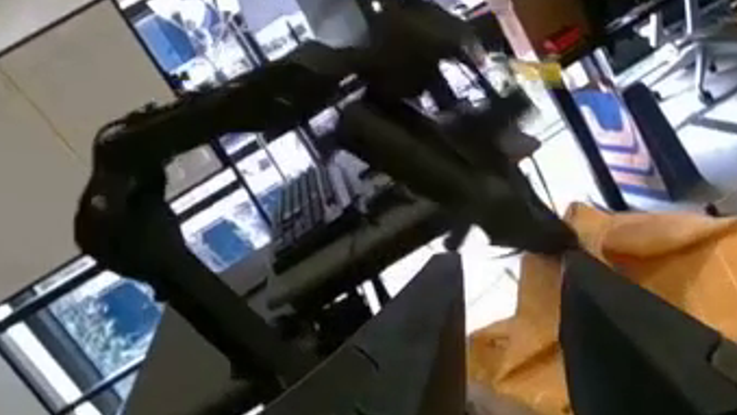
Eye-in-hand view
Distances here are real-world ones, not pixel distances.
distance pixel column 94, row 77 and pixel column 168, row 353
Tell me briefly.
Looks like 213.8 cm.
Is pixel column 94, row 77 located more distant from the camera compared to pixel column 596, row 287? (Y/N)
Y
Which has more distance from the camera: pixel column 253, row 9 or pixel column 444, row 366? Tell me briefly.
Probably pixel column 253, row 9.
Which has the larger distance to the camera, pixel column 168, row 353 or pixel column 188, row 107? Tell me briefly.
I'd go with pixel column 168, row 353.
